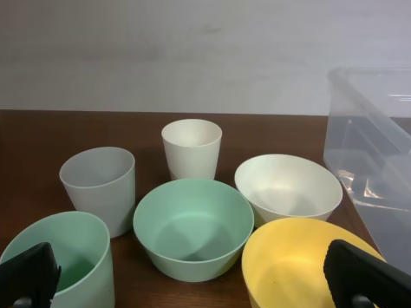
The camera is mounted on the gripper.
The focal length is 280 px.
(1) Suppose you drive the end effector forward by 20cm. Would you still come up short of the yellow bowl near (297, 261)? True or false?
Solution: False
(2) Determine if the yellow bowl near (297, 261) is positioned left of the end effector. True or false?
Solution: False
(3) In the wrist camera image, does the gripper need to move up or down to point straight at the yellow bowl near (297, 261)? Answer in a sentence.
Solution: The gripper should go down.
